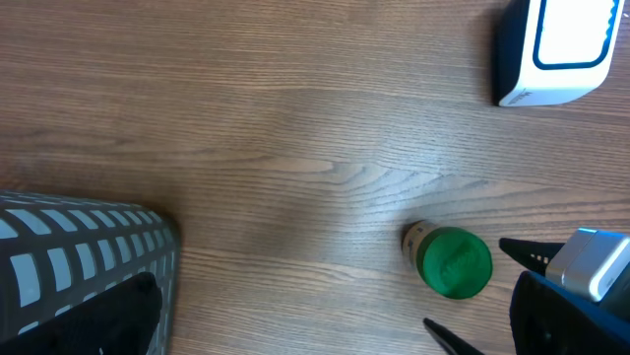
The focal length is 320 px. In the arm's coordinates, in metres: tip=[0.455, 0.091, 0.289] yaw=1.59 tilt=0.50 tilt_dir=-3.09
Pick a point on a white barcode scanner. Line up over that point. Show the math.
White barcode scanner: pixel (556, 34)
Going straight down, the gripper lands at: (318, 217)
Gap right in the picture: about 0.230 m
Gap up in the picture: about 0.187 m
Picture right, in the arm's axes = (cos(yaw), sin(yaw)) = (cos(1.59), sin(1.59)) = (-0.019, 1.000)
Picture up, in the arm's axes = (-sin(yaw), cos(yaw)) = (-1.000, -0.019)
Move = gap right * picture right + gap up * picture up = 0.230 * (-0.019, 1.000) + 0.187 * (-1.000, -0.019) = (-0.191, 0.226) m
Target = tip + move = (0.455, 0.091) + (-0.191, 0.226) = (0.264, 0.317) m
Distance to move = sqrt((-0.191)^2 + 0.226^2) = 0.296 m
Lined up to begin with (within 0.02 m)? 0.296 >= 0.02, so no
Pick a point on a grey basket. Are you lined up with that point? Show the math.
Grey basket: pixel (80, 243)
Going straight down, the gripper lands at: (318, 217)
Gap right in the picture: about -0.150 m
Gap up in the picture: about -0.005 m
Picture right, in the arm's axes = (cos(yaw), sin(yaw)) = (cos(1.59), sin(1.59)) = (-0.019, 1.000)
Picture up, in the arm's axes = (-sin(yaw), cos(yaw)) = (-1.000, -0.019)
Move = gap right * picture right + gap up * picture up = -0.150 * (-0.019, 1.000) + (-0.005) * (-1.000, -0.019) = (0.008, -0.150) m
Target = tip + move = (0.455, 0.091) + (0.008, -0.150) = (0.463, -0.059) m
Distance to move = sqrt(0.008^2 + (-0.150)^2) = 0.150 m
Lined up (within 0.02 m)? 0.150 >= 0.02, so no
